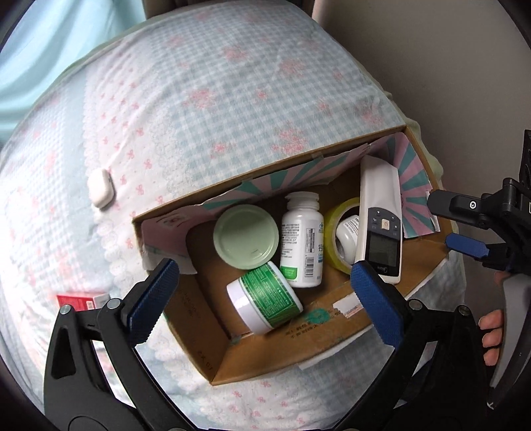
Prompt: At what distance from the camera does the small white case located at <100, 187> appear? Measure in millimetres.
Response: 232 mm

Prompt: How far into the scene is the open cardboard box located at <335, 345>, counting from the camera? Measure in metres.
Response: 0.146 m

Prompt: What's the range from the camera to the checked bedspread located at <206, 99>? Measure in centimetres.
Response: 28.2 cm

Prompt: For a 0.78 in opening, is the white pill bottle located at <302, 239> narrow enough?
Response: no

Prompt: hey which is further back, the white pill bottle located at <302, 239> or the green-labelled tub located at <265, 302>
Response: the white pill bottle

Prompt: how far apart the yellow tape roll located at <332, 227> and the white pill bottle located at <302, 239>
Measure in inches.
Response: 1.6 in

